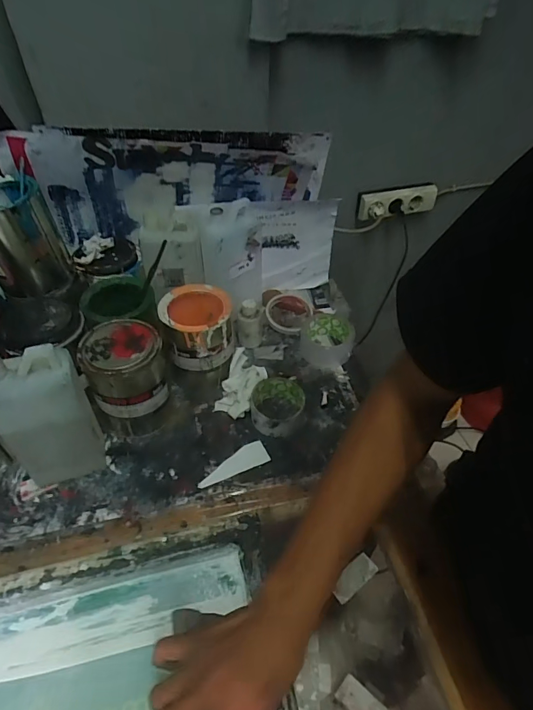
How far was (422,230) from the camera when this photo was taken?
3.581ft

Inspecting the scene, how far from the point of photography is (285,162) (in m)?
0.664

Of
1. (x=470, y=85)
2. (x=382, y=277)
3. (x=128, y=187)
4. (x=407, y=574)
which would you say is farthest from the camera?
(x=382, y=277)

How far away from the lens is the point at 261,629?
34.3 cm

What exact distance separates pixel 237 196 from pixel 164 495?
0.492m

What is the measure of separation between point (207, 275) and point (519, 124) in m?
0.886

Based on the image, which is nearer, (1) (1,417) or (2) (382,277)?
(1) (1,417)

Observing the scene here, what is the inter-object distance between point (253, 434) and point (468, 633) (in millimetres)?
352

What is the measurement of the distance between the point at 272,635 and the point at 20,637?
30.3cm

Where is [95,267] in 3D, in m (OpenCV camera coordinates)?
(-0.279, -0.143, 0.693)

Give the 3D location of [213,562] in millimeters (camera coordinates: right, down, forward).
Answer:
(-62, 243, 499)

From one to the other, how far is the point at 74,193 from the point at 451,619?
0.768 meters

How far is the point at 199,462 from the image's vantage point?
0.617 meters

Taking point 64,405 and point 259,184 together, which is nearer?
point 64,405

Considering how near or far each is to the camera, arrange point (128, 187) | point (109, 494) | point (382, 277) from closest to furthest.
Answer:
point (109, 494), point (128, 187), point (382, 277)

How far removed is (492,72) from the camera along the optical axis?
34.95 inches

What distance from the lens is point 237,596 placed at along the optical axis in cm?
47.5

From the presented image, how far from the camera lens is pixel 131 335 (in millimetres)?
585

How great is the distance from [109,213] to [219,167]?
20.3 centimetres

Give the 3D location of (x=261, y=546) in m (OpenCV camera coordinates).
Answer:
(-0.005, 0.217, 0.483)

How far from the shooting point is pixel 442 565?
50.1 cm

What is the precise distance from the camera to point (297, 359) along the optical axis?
0.750 meters
